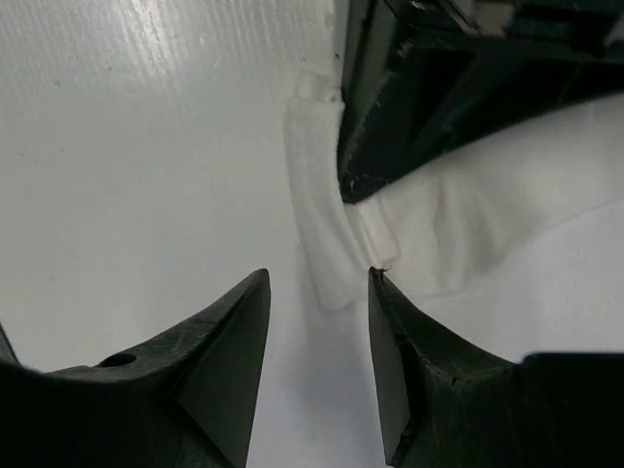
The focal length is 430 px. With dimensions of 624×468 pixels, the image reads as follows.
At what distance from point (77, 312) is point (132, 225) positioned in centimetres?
4.9

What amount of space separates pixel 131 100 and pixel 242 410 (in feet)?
0.42

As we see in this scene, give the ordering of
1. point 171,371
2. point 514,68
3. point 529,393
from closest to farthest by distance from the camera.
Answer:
1. point 529,393
2. point 171,371
3. point 514,68

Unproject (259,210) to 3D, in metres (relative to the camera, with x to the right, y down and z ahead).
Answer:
(-0.023, -0.010, 0.188)

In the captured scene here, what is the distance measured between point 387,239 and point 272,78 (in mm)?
84

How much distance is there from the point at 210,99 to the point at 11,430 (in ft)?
0.51

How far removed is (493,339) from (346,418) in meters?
0.08

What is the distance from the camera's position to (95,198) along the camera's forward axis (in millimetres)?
184

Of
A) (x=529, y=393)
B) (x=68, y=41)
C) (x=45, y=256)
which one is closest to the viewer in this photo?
(x=529, y=393)

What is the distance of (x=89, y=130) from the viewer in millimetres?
177

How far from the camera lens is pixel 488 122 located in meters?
0.15

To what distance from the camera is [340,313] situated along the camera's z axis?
20.3cm

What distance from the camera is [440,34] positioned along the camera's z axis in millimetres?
106

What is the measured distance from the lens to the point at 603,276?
0.663 ft

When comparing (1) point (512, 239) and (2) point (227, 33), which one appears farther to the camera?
(1) point (512, 239)

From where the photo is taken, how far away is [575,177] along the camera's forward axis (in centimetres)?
18.9

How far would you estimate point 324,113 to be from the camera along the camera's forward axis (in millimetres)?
165

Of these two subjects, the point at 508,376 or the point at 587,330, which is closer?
the point at 508,376

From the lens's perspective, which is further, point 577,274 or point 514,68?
point 577,274

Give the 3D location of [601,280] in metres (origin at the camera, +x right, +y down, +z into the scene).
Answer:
(0.141, 0.023, 0.203)

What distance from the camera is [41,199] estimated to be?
184 mm

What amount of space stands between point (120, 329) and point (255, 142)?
0.346 feet

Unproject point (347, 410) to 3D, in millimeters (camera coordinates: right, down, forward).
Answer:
(18, 88, 217)
